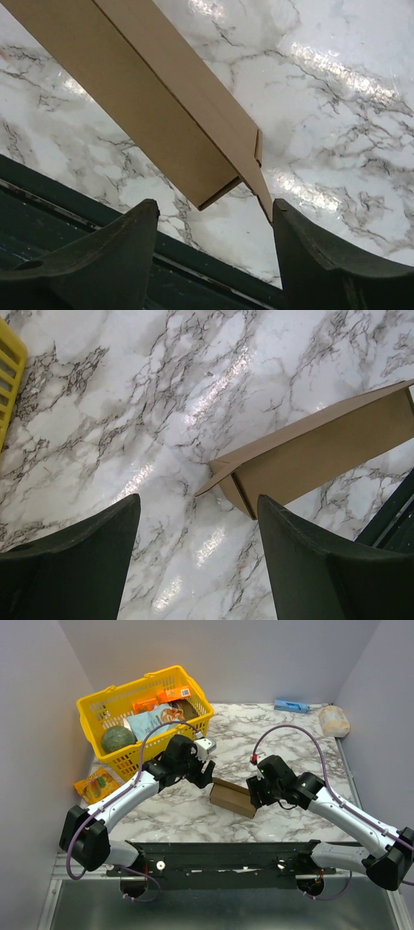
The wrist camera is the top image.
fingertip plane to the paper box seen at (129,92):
3 in
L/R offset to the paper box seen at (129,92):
left 2 in
